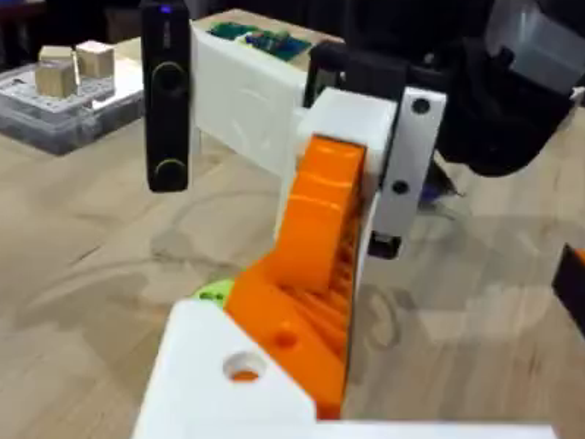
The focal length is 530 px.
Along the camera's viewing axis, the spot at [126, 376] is 12.8 inches out.
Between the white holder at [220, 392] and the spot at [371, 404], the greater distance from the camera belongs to the spot at [371, 404].
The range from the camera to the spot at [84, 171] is 19.9 inches.
